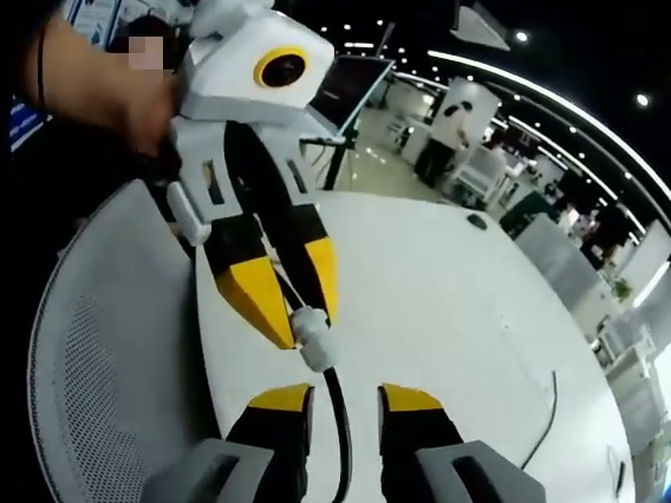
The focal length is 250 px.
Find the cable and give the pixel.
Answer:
(344, 438)

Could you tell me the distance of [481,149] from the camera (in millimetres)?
2349

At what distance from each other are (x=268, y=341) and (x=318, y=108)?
66.8 cm

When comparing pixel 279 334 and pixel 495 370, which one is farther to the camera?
pixel 495 370

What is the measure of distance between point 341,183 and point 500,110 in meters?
4.84

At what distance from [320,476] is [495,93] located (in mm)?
6335

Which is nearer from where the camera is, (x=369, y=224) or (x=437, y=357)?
(x=437, y=357)

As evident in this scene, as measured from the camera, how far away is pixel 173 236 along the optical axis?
0.32m

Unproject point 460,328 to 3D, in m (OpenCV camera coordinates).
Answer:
(0.244, 0.148, 0.429)

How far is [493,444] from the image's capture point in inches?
9.81

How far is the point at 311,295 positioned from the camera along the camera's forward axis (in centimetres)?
13.2

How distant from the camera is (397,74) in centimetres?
455.5

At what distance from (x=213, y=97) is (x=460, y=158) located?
3710mm

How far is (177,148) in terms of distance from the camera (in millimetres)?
93

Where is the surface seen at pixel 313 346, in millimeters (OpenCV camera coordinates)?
(-10, 45, 112)

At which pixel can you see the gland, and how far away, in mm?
[311, 332], 113 mm

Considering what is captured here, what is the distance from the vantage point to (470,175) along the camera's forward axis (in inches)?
99.86

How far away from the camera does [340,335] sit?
0.34m

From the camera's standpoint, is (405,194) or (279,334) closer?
(279,334)
